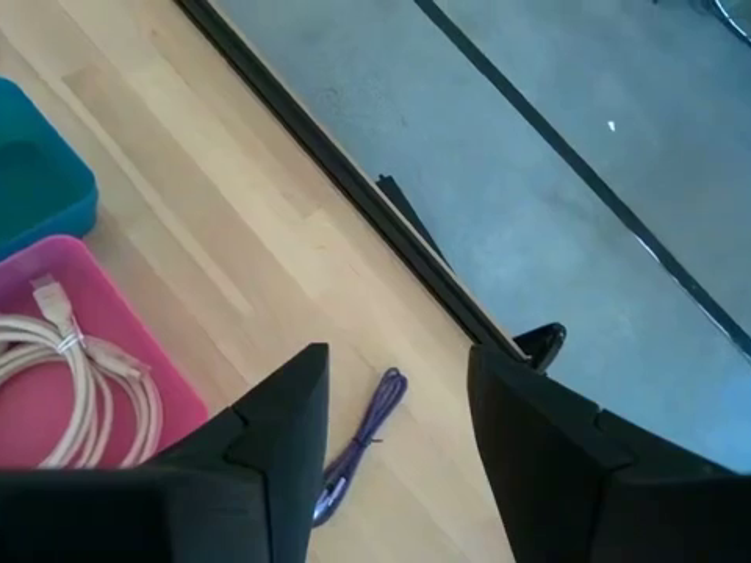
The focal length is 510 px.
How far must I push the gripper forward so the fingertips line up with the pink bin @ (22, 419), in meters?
0.219 meters

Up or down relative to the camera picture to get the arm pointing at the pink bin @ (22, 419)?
down

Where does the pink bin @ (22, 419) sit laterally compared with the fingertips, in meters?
left by 0.261 meters

